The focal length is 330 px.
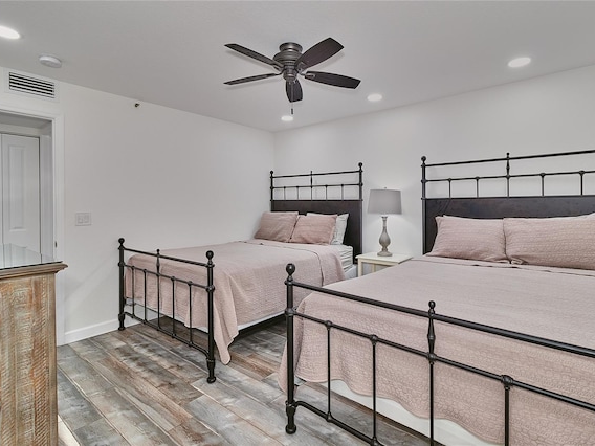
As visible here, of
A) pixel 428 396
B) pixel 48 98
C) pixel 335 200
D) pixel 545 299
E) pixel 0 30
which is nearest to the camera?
pixel 428 396

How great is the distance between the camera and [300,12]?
200cm

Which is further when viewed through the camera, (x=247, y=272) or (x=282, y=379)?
(x=247, y=272)

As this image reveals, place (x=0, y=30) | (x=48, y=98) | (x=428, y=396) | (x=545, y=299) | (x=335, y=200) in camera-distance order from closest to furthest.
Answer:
(x=428, y=396) → (x=545, y=299) → (x=0, y=30) → (x=48, y=98) → (x=335, y=200)

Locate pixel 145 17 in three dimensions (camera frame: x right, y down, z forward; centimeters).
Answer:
(-95, -130, 210)

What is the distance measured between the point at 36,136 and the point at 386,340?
431 cm

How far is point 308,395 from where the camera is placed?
7.36 feet

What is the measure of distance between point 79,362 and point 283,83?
3.04 metres

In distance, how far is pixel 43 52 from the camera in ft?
8.53

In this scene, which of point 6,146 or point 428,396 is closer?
point 428,396

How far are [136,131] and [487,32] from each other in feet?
11.4

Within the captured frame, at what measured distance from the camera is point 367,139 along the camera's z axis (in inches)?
166

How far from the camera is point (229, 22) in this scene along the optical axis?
2.14 m

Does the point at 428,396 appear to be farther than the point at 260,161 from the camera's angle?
No

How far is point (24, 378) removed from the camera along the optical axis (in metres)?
1.47

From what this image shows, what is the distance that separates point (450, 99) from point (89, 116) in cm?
378

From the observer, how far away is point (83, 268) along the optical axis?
3.34 metres

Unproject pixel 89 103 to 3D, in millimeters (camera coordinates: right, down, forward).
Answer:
(-2074, -1201, 3363)

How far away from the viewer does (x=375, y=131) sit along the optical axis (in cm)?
413

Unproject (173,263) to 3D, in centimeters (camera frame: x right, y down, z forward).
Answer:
(-114, 37, 308)

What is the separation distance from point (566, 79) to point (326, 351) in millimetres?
3194

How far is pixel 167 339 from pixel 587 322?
3206 mm

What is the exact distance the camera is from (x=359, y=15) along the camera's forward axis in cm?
202
